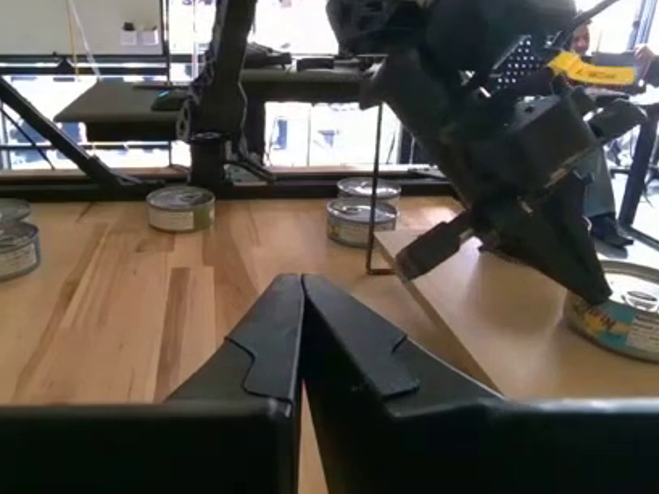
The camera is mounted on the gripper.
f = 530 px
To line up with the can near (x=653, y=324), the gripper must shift right.
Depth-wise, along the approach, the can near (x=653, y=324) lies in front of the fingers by 18.3 centimeters.
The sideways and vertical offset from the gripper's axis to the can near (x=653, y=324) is 23.7 centimeters to the right and 12.8 centimeters down.
